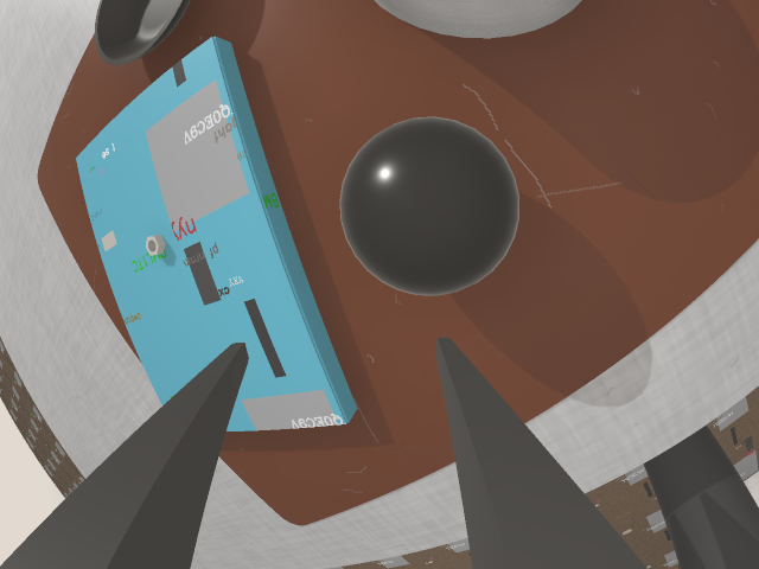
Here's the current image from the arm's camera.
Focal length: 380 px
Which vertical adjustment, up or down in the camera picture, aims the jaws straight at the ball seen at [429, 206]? up
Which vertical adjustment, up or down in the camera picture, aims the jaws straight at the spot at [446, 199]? up
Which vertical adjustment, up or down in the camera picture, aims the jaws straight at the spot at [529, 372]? down
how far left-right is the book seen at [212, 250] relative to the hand left 66 millimeters
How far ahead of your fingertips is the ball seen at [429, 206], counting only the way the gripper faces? 17 millimeters
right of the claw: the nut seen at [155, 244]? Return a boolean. false
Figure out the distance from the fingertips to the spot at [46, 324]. 358 millimeters
